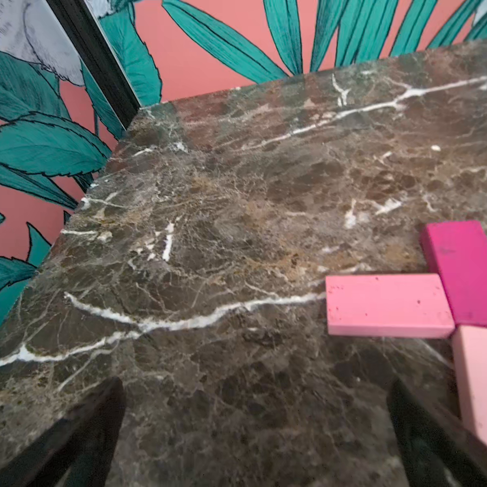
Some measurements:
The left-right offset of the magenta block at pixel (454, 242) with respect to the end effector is 11.7 cm right.
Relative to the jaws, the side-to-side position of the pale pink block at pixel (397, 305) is 7.7 cm right.
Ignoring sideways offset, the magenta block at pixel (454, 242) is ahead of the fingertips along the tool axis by 7.8 cm.
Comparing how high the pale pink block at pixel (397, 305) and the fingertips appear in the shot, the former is higher.
